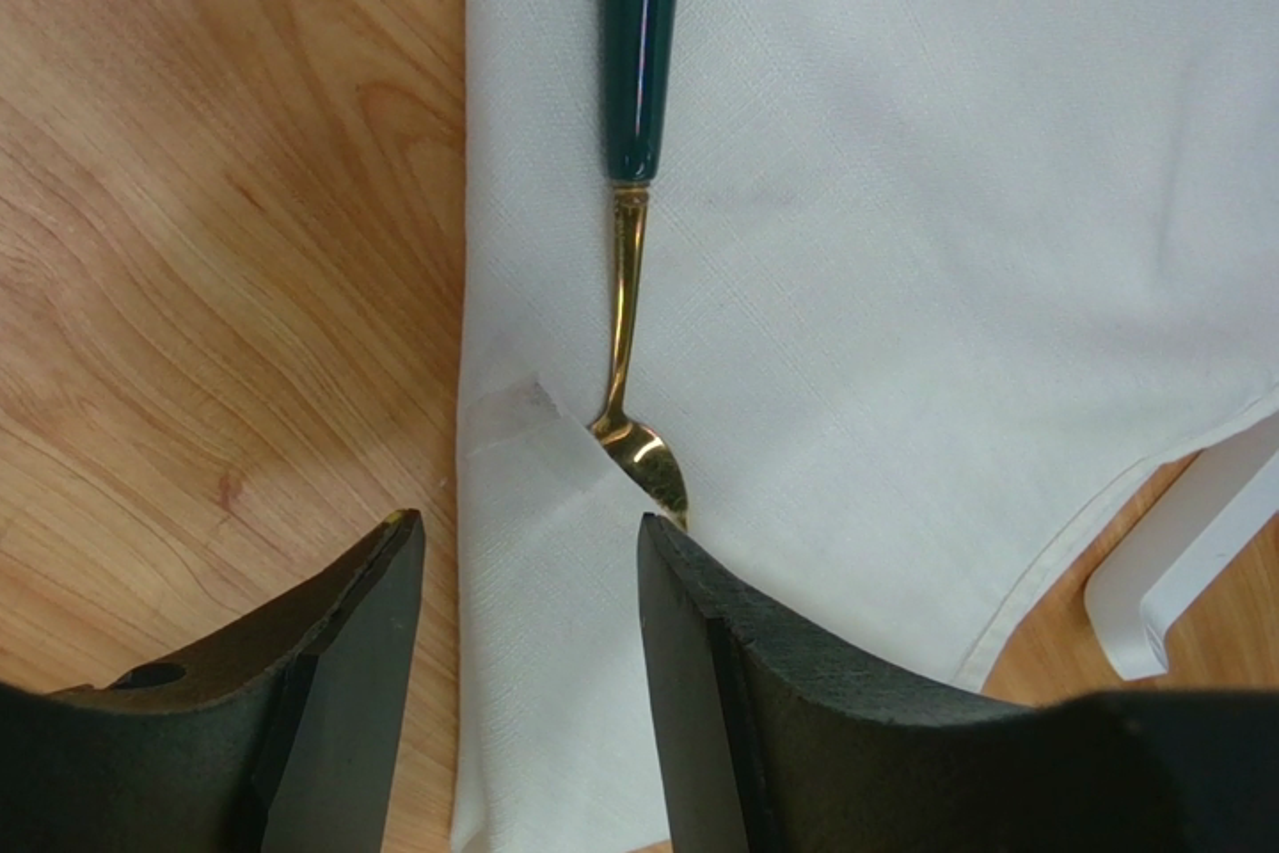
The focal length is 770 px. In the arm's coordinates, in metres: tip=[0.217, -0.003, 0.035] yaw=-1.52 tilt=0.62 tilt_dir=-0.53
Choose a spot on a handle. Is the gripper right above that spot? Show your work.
Handle: at (635, 105)
Spot straight below the gripper: (493, 483)
Error right in the picture ≈ 0.032 m
Error up in the picture ≈ 0.077 m
Picture right, in the arm's axes = (cos(yaw), sin(yaw)) = (cos(-1.52), sin(-1.52)) = (0.051, -0.999)
Picture up, in the arm's axes = (-sin(yaw), cos(yaw)) = (0.999, 0.051)
Move = error right × picture right + error up × picture up = 0.032 × (0.051, -0.999) + 0.077 × (0.999, 0.051) = (0.079, -0.028) m
Goal = tip + move = (0.217, -0.003) + (0.079, -0.028) = (0.296, -0.031) m
Distance to move = √(0.079² + (-0.028)²) = 0.084 m
Lined up (within 0.02 m)? 0.084 ≥ 0.02, so no
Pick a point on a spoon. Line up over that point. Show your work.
Spoon: at (629, 52)
Spot straight below the gripper: (493, 483)
Error right in the picture ≈ 0.029 m
Error up in the picture ≈ 0.087 m
Picture right, in the arm's axes = (cos(yaw), sin(yaw)) = (cos(-1.52), sin(-1.52)) = (0.051, -0.999)
Picture up, in the arm's axes = (-sin(yaw), cos(yaw)) = (0.999, 0.051)
Move = error right × picture right + error up × picture up = 0.029 × (0.051, -0.999) + 0.087 × (0.999, 0.051) = (0.088, -0.025) m
Goal = tip + move = (0.217, -0.003) + (0.088, -0.025) = (0.305, -0.028) m
Distance to move = √(0.088² + (-0.025)²) = 0.091 m
Already lined up (within 0.02 m)? 0.091 ≥ 0.02, so no
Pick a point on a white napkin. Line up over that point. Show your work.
White napkin: at (961, 310)
Spot straight below the gripper: (493, 483)
Error right in the picture ≈ 0.142 m
Error up in the picture ≈ 0.028 m
Picture right, in the arm's axes = (cos(yaw), sin(yaw)) = (cos(-1.52), sin(-1.52)) = (0.051, -0.999)
Picture up, in the arm's axes = (-sin(yaw), cos(yaw)) = (0.999, 0.051)
Move = error right × picture right + error up × picture up = 0.142 × (0.051, -0.999) + 0.028 × (0.999, 0.051) = (0.035, -0.140) m
Goal = tip + move = (0.217, -0.003) + (0.035, -0.140) = (0.252, -0.143) m
Distance to move = √(0.035² + (-0.140)²) = 0.144 m
Already lined up (within 0.02 m)? 0.144 ≥ 0.02, so no
